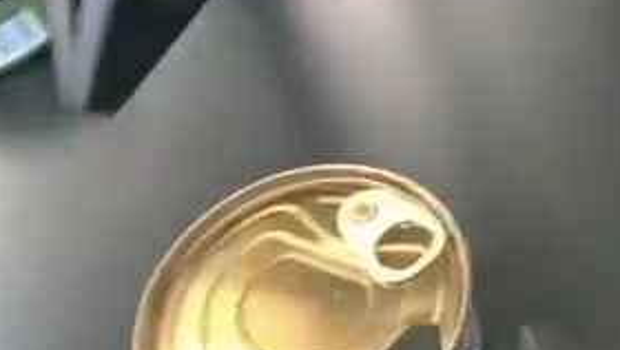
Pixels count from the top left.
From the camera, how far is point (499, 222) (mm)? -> 217 mm
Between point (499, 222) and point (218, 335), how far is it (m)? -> 0.094 m
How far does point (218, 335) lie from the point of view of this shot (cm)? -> 17.3 cm
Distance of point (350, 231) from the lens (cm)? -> 17.6 cm
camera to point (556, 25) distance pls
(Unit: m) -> 0.269 m
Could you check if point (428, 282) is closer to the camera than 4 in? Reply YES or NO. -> NO
